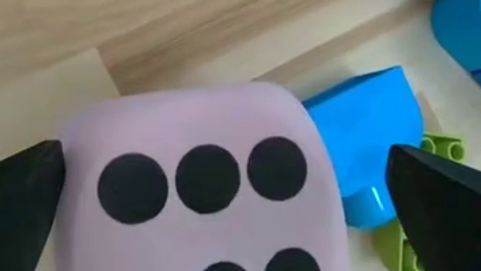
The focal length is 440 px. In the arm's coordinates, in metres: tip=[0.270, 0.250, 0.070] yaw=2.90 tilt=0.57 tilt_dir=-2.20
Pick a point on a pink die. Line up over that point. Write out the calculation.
Pink die: at (203, 230)
Going straight down, the gripper lands at: (225, 159)
Gap right in the image ≈ -0.005 m
Gap up in the image ≈ -0.017 m
Image right, in the arm's axes = (cos(yaw), sin(yaw)) = (cos(2.90), sin(2.90)) = (-0.971, 0.239)
Image up, in the arm's axes = (-sin(yaw), cos(yaw)) = (-0.239, -0.971)
Move = gap right × image right + gap up × image up = -0.005 × (-0.971, 0.239) + (-0.017) × (-0.239, -0.971) = (0.009, 0.015) m
Goal = tip + move = (0.270, 0.250) + (0.009, 0.015) = (0.279, 0.265) m
Length of the move = √(0.009² + 0.015²) = 0.017 m
Lined up before the move (within 0.02 m)? 0.017 < 0.02, so yes
